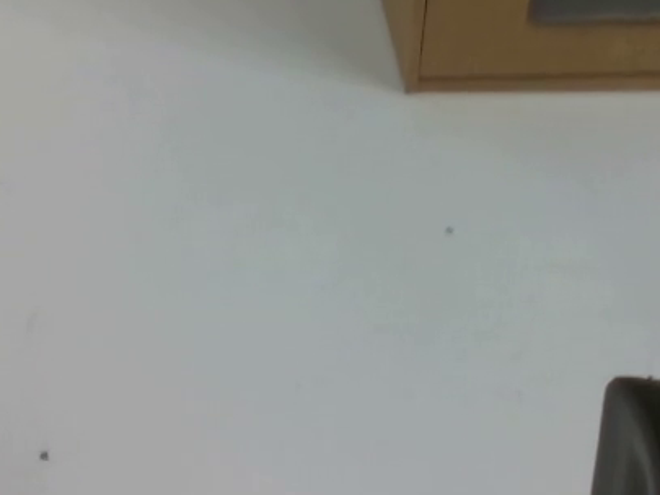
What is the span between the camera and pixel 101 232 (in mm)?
350

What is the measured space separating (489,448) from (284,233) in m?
0.111

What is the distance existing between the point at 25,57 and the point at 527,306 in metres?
0.255

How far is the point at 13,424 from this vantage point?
286mm

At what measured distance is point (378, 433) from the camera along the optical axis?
284 mm

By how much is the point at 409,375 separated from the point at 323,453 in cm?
3.9

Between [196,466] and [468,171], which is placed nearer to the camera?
[196,466]

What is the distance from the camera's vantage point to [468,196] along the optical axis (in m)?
0.368

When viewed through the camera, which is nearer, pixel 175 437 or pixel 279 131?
pixel 175 437

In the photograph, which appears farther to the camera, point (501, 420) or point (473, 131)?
point (473, 131)

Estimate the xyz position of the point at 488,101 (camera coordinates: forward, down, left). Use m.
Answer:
(0.417, -0.061, -0.066)

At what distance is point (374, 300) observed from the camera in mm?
325

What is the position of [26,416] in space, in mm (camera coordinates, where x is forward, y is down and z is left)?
(288, 49, 88)

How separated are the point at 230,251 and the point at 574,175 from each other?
0.135m

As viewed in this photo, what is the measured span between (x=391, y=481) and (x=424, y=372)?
0.136ft

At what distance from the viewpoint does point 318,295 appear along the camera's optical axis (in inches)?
12.87

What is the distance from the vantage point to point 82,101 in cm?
41.4

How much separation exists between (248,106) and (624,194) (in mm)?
154

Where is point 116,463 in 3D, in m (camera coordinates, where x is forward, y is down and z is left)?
(0.276, 0.060, 0.059)

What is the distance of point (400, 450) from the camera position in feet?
0.917

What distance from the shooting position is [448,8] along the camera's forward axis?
38.9cm
